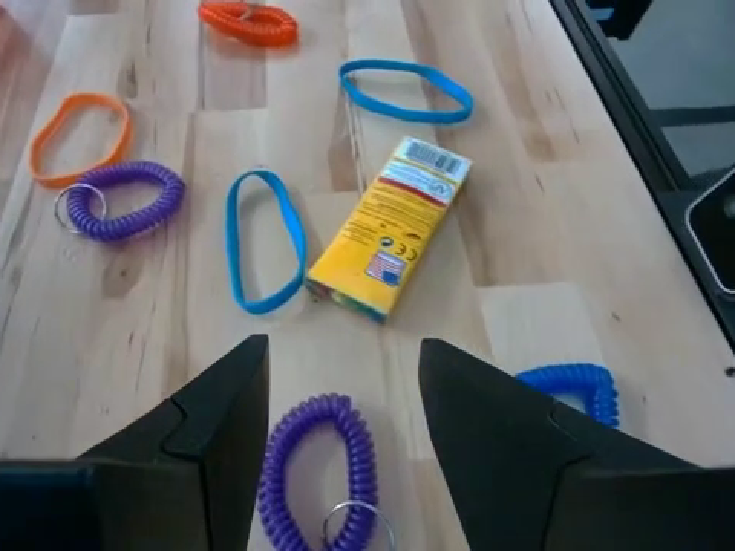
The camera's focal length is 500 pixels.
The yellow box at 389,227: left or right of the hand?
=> Right.
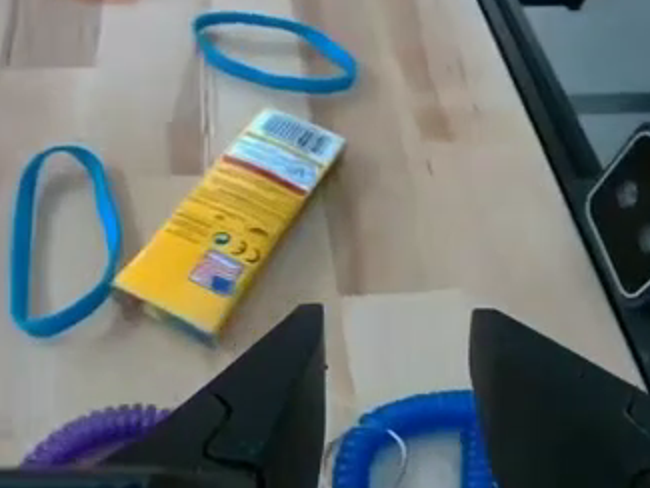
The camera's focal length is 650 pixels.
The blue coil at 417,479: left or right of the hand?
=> Right.
